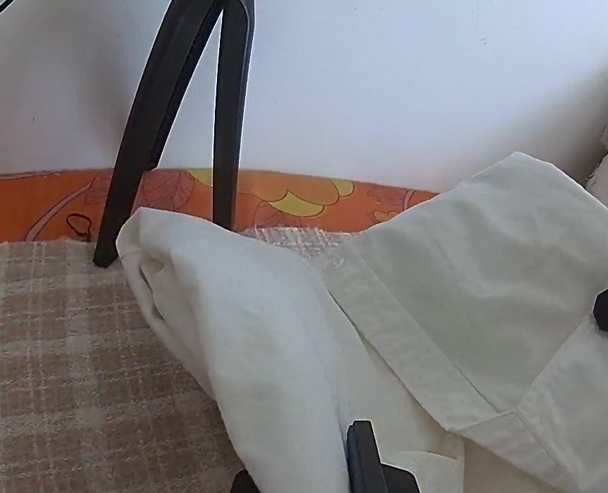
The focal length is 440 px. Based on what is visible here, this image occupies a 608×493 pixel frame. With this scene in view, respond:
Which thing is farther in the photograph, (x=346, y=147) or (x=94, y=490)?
(x=346, y=147)

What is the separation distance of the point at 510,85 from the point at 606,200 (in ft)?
0.777

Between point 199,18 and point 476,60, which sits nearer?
point 199,18

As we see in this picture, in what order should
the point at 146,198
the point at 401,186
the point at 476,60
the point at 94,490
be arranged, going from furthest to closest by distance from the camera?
the point at 401,186, the point at 476,60, the point at 146,198, the point at 94,490

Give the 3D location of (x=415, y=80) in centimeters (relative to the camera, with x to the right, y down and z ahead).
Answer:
(9.3, -14.5, 34.5)

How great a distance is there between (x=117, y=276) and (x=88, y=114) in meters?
0.119

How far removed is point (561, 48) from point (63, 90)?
1.485ft

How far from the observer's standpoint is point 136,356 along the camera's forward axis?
0.182 meters

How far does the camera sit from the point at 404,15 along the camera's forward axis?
29.2 cm

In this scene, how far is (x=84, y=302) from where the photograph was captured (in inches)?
7.57

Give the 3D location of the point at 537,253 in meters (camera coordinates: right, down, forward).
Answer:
(0.100, 0.000, 0.168)

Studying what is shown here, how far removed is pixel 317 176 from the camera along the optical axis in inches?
15.17

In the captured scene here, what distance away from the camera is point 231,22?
0.602 ft

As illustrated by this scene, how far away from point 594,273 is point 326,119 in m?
0.243

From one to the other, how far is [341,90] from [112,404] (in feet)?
0.899

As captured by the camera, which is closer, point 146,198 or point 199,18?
point 199,18

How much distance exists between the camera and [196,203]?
0.293 m

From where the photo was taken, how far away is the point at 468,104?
1.272ft

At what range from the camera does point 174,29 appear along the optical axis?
6.89 inches

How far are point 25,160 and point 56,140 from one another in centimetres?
2.7

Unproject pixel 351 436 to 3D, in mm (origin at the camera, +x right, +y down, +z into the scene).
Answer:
(13, 50, 106)

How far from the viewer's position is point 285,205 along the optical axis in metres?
0.331

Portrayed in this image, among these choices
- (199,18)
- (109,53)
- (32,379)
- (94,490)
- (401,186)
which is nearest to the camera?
(94,490)
